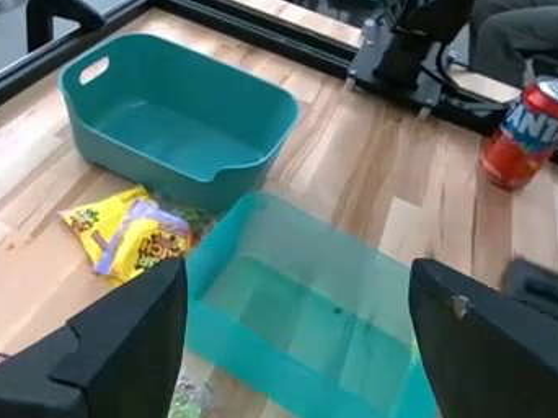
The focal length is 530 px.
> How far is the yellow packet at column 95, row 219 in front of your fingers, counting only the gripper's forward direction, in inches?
12.1
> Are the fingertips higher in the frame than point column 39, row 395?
yes
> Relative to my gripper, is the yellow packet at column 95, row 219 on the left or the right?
left
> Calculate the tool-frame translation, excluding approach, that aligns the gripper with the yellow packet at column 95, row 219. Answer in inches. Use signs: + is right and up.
-5.7, -4.5
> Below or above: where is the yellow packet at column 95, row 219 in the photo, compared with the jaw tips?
above
